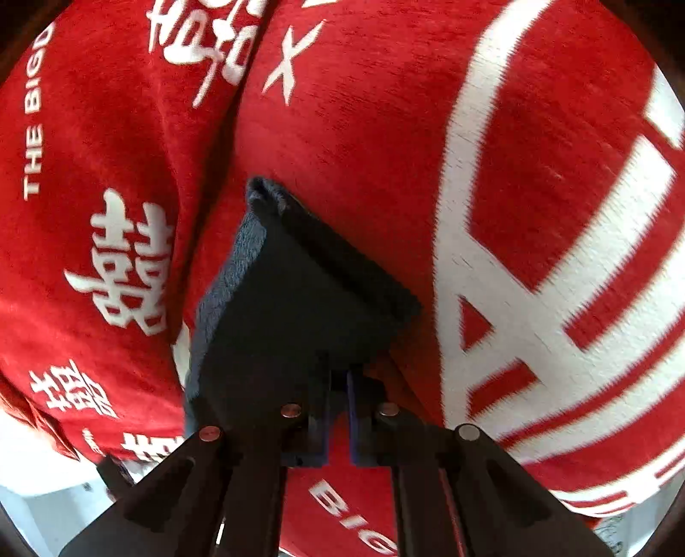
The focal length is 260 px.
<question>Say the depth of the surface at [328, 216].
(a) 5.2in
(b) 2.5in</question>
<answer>(a) 5.2in</answer>
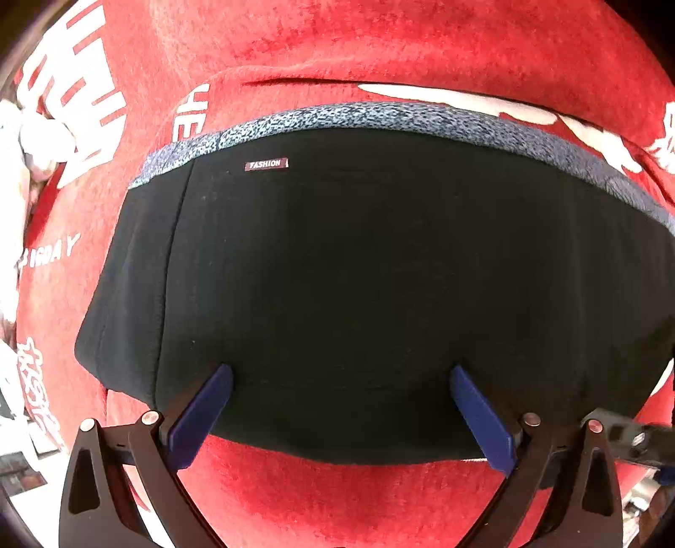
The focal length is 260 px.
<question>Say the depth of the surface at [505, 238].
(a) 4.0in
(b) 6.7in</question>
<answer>(a) 4.0in</answer>
